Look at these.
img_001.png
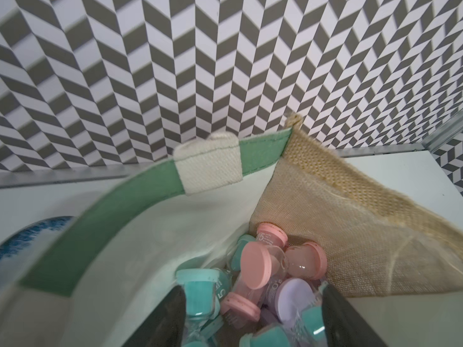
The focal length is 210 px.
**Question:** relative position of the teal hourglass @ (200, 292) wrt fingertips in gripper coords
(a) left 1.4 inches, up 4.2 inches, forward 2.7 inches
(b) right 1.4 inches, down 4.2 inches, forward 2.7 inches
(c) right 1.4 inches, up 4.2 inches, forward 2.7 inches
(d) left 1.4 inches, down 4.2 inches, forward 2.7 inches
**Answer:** (d) left 1.4 inches, down 4.2 inches, forward 2.7 inches

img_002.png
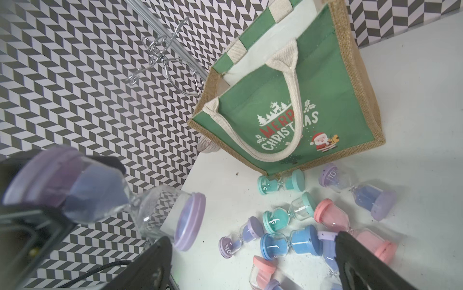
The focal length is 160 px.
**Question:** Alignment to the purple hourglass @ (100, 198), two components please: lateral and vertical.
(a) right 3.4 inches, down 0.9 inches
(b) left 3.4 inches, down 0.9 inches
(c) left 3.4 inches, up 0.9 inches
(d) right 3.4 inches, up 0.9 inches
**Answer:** (c) left 3.4 inches, up 0.9 inches

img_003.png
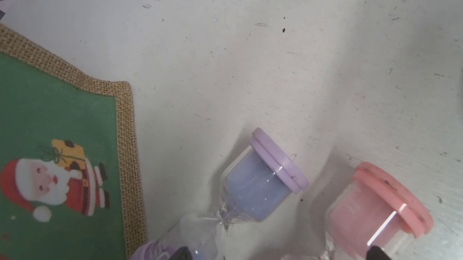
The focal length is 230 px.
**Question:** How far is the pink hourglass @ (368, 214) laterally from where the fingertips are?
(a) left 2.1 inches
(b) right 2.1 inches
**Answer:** (b) right 2.1 inches

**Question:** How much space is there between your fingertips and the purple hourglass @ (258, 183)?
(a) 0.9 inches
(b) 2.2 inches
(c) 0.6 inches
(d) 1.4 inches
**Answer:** (d) 1.4 inches

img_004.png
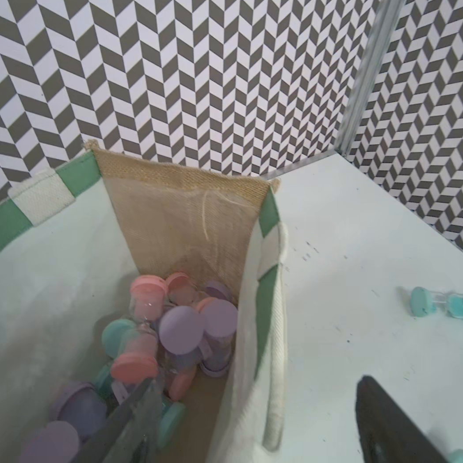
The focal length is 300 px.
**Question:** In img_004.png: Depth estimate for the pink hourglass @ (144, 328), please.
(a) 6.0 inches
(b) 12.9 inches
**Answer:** (b) 12.9 inches

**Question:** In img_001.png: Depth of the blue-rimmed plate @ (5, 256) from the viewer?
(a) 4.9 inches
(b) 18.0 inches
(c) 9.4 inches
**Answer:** (c) 9.4 inches

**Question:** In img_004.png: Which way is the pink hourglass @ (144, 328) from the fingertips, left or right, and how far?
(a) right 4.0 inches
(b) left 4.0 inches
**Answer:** (b) left 4.0 inches

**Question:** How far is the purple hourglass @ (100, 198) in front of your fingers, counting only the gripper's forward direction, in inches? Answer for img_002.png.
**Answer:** 0.4 inches

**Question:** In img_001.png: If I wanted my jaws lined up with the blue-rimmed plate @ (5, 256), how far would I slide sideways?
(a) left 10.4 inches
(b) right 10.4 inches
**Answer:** (a) left 10.4 inches

